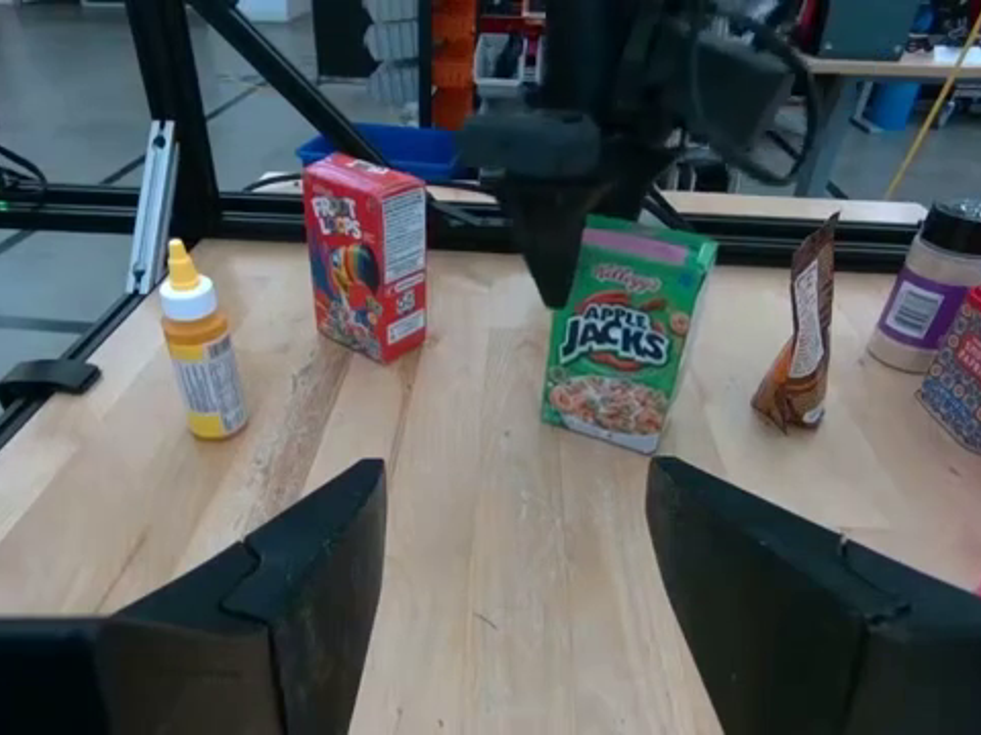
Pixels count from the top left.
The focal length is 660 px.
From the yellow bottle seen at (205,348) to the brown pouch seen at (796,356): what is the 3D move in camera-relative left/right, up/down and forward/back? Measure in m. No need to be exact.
Right 0.33 meters, down 0.00 meters and forward 0.01 meters
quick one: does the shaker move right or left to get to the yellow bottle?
Left
